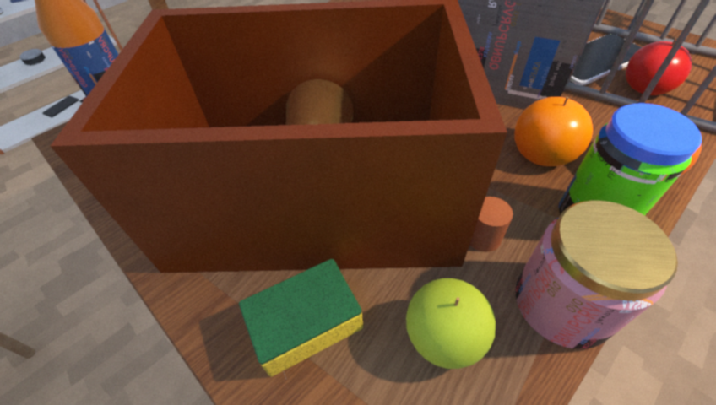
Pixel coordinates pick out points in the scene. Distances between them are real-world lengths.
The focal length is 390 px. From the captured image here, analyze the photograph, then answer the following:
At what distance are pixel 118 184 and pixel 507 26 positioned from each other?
0.441 m

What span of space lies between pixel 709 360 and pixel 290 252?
4.148ft

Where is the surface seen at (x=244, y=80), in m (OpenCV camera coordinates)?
(-0.126, -0.136, 0.429)

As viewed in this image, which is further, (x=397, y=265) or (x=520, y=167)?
(x=520, y=167)

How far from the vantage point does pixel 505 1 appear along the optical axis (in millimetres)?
441

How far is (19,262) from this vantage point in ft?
4.318

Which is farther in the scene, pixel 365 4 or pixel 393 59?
pixel 393 59

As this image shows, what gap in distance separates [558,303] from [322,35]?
1.057 ft

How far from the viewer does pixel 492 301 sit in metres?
0.354

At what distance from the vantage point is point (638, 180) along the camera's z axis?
31.7cm

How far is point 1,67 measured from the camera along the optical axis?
1.671m

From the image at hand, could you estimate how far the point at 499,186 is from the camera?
1.451ft

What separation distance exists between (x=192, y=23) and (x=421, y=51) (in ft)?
0.759

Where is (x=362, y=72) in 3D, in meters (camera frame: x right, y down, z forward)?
(0.005, -0.142, 0.421)

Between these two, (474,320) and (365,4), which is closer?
(474,320)

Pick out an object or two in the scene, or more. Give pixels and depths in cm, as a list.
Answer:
- cylinder (491, 224): 35.5 cm
- sponge (301, 316): 31.1 cm
- jar (634, 158): 30.9 cm

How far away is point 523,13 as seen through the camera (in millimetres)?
443

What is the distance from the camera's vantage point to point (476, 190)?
290 millimetres
